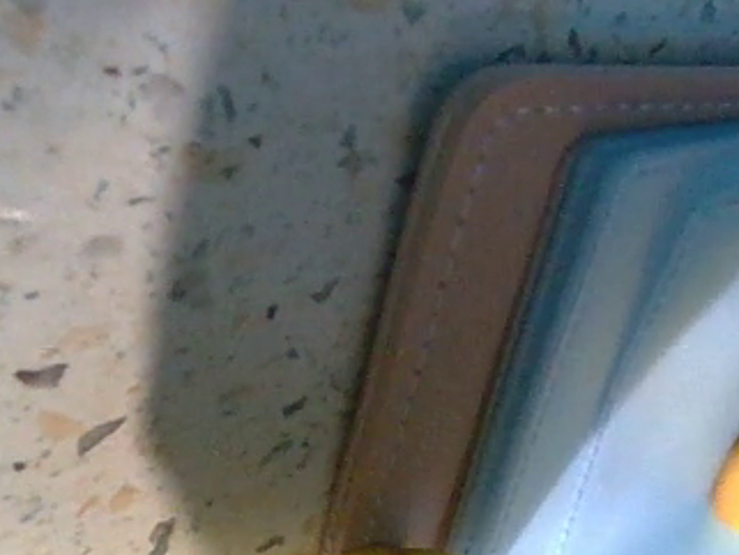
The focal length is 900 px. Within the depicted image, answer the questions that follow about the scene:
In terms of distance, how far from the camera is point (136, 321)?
0.061 m

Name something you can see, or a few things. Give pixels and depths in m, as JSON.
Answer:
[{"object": "holder", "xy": [730, 295], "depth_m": 0.098}]

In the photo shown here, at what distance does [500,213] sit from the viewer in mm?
73

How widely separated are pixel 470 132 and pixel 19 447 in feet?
0.127

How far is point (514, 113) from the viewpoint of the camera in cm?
6.8

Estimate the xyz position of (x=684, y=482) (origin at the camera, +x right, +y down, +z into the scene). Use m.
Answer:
(0.042, 0.027, 0.119)

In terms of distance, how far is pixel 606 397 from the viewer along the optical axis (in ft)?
0.301

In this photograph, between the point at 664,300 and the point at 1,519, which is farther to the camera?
the point at 664,300

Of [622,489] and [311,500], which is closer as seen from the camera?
[311,500]

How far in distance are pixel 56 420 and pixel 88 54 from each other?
0.025m

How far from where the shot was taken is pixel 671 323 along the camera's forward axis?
0.301 ft

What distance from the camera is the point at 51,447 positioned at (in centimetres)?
6.2

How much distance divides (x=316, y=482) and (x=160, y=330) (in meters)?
0.027

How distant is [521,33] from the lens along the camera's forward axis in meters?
0.071

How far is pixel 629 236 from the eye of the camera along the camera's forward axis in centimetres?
7.9

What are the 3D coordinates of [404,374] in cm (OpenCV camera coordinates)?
(0.3, 0.8, 7.7)

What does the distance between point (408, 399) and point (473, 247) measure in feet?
0.050

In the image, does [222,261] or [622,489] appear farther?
[622,489]
